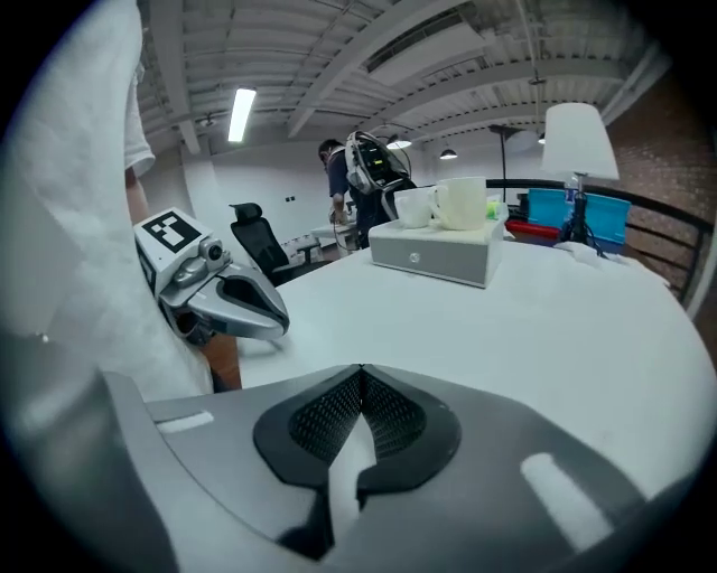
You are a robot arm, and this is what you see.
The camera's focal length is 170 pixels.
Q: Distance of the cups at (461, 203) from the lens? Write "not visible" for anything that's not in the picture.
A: 23.2 centimeters.
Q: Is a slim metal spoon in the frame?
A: No.
